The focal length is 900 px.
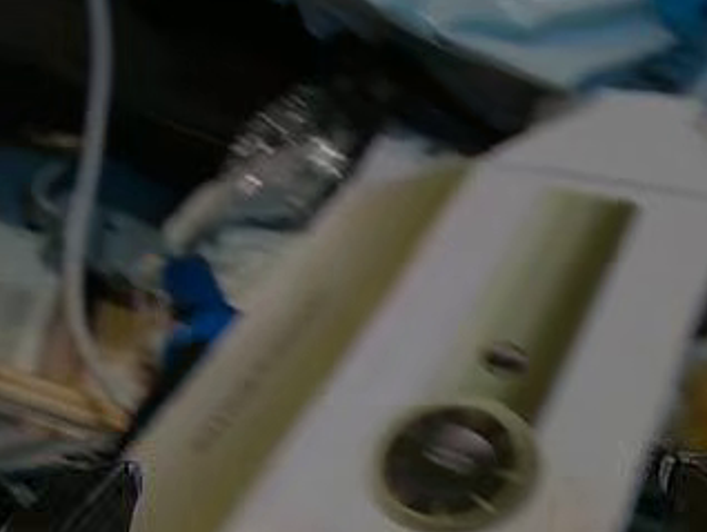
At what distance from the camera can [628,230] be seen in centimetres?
18.6

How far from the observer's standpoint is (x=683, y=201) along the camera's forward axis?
190mm

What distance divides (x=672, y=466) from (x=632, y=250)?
7.7 centimetres

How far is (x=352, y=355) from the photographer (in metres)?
0.173

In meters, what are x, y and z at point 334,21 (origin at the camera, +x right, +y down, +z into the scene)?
(-0.005, -0.067, 0.261)

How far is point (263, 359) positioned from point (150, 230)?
0.349ft

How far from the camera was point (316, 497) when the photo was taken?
147 mm

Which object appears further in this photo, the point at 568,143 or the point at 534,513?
the point at 568,143

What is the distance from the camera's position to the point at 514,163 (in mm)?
213

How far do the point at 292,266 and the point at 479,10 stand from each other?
93mm

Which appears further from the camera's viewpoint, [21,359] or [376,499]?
[21,359]

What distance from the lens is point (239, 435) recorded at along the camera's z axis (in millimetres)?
163

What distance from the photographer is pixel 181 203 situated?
0.887ft

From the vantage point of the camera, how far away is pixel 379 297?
0.611 feet

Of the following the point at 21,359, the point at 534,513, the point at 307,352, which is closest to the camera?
the point at 534,513

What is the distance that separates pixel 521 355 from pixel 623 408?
21 mm

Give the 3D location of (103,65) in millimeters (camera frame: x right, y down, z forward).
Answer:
(-70, -55, 258)

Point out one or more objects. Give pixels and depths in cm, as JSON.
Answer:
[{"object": "flat white carton", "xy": [447, 439], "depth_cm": 15.1}]
